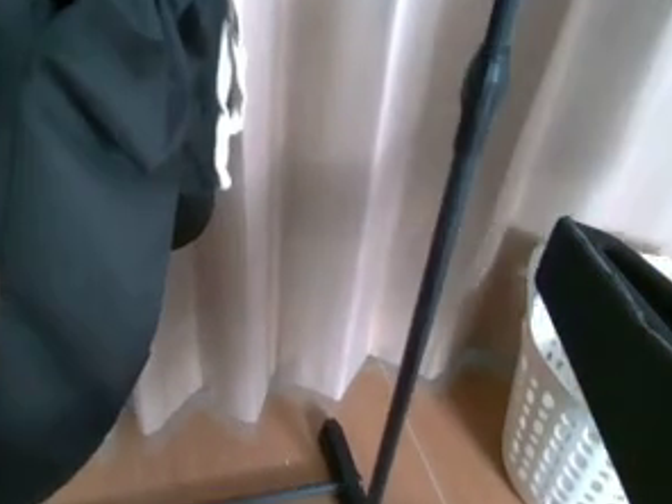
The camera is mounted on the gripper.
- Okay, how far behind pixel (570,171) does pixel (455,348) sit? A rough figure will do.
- 0.2 m.
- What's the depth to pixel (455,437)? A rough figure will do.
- 1.4 m.
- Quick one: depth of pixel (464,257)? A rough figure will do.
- 1.2 m.
